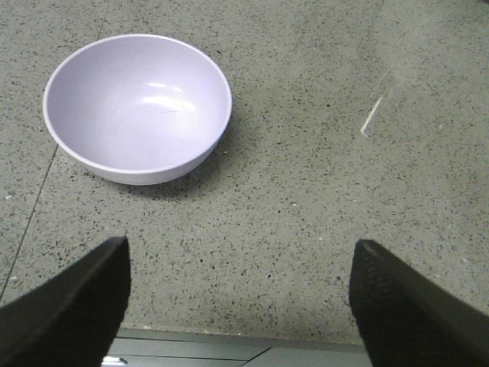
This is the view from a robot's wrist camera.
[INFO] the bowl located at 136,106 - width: 13 cm
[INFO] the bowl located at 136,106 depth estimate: 33 cm
